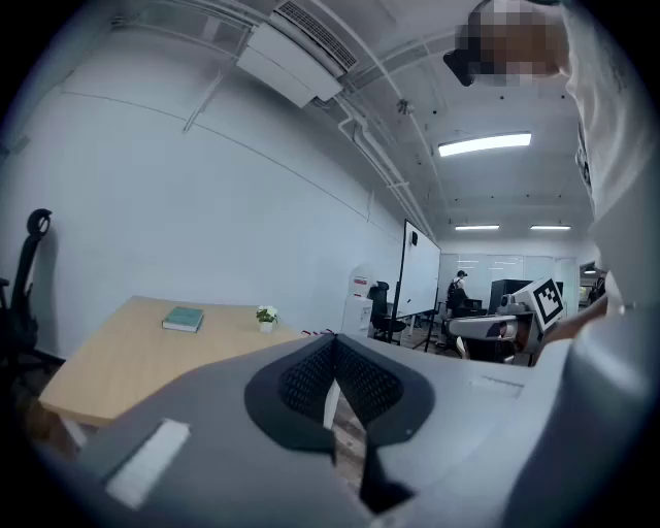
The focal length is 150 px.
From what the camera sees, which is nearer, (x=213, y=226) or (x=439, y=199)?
(x=213, y=226)

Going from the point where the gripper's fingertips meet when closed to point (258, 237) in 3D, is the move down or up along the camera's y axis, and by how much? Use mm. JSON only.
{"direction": "up", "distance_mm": 259}

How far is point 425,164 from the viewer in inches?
106.88

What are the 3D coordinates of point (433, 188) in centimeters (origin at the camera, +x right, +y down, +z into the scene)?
(261.9, -189.0, 337.8)

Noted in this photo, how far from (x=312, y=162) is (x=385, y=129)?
1.162 metres

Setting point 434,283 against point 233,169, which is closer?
point 233,169

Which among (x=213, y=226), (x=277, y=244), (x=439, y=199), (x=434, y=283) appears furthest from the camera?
(x=439, y=199)

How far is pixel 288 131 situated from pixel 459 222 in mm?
5582

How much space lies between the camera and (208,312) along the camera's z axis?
2.618ft

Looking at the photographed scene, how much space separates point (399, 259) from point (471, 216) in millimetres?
3015

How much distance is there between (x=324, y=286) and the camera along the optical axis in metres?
1.835

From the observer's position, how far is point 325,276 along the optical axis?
184.5cm

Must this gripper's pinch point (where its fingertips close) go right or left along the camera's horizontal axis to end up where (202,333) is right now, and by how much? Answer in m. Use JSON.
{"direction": "left", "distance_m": 0.590}

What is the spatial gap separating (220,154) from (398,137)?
8.474 feet

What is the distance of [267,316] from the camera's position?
751mm

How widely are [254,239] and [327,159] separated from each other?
139.2 cm

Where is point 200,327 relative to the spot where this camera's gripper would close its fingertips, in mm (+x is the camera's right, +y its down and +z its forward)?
(-647, 269, 487)

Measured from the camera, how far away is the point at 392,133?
6.763 feet

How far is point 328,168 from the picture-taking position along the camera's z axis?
1.802 meters

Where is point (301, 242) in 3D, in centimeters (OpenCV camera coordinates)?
(-30.9, -19.4, 158.6)

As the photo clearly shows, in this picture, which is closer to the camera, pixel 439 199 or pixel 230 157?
pixel 230 157

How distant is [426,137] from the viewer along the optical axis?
1.881 m

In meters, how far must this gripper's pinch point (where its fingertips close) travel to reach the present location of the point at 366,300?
2.042

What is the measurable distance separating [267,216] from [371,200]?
73.15 inches

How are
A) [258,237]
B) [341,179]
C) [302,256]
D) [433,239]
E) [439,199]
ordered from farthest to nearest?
[433,239] → [439,199] → [341,179] → [302,256] → [258,237]

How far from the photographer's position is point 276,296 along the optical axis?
1.399 m

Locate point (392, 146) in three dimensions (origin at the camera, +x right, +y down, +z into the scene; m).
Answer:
(0.933, -1.766, 1.993)
